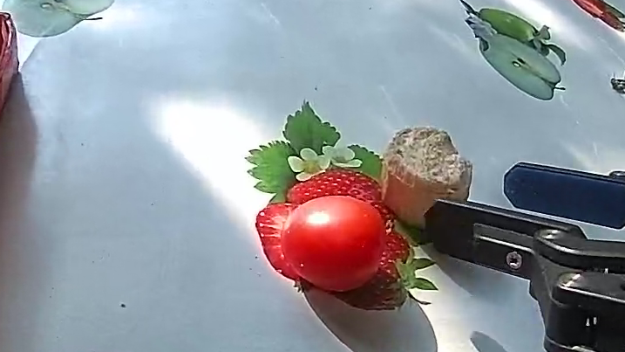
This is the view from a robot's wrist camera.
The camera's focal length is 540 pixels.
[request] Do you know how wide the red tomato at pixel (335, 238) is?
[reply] 3.1 cm
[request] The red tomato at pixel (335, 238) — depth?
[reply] 16.8 cm
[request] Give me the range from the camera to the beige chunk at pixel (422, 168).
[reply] 18.9 cm
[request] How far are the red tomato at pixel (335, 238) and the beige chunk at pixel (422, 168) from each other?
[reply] 4.8 cm
